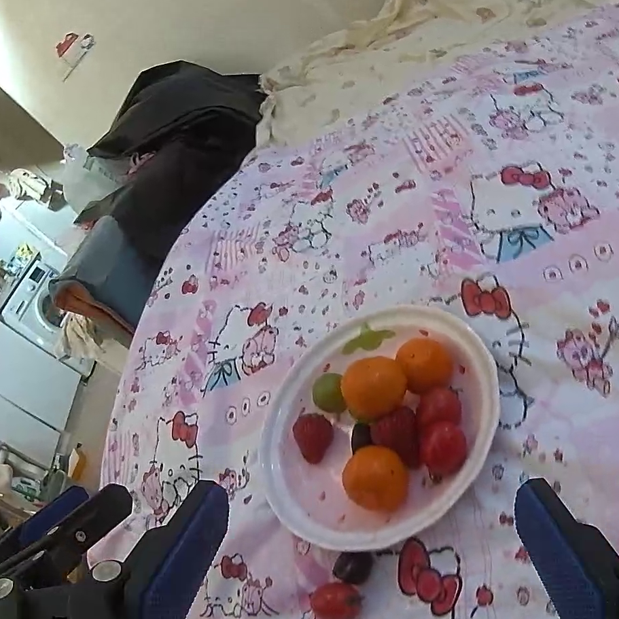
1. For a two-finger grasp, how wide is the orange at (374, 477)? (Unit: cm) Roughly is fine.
Roughly 4 centimeters.
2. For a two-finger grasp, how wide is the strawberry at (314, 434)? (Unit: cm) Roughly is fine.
Roughly 3 centimeters.
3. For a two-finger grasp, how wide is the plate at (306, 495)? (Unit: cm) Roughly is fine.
Roughly 19 centimeters.
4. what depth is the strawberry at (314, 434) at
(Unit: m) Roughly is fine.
Its depth is about 0.32 meters.
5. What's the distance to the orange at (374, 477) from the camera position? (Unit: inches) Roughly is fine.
Close to 10 inches.
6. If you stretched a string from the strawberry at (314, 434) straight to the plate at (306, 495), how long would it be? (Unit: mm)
They're about 48 millimeters apart.
